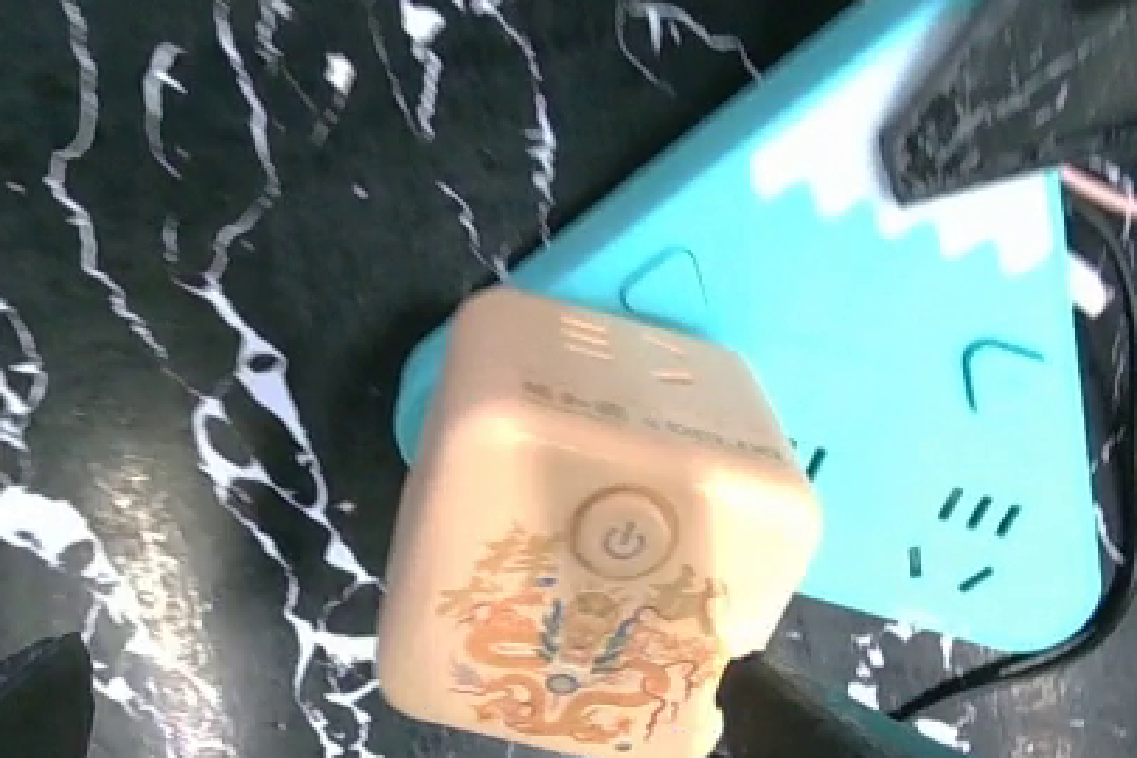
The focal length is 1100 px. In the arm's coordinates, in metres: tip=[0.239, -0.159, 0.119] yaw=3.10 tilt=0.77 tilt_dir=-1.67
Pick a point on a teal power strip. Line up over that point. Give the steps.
Teal power strip: pixel (902, 332)
Spot straight below the gripper: (408, 634)
Offset right in the picture: about 0.094 m
Offset up in the picture: about 0.050 m
Picture right, in the arm's axes = (cos(yaw), sin(yaw)) = (cos(3.10), sin(3.10)) = (-0.999, 0.042)
Picture up, in the arm's axes = (-sin(yaw), cos(yaw)) = (-0.042, -0.999)
Move = offset right * picture right + offset up * picture up = 0.094 * (-0.999, 0.042) + 0.050 * (-0.042, -0.999) = (-0.096, -0.046) m
New position = tip + move = (0.239, -0.159) + (-0.096, -0.046) = (0.143, -0.205) m
Distance to move = sqrt((-0.096)^2 + (-0.046)^2) = 0.106 m
Already lined up (within 0.02 m)? 0.106 >= 0.02, so no
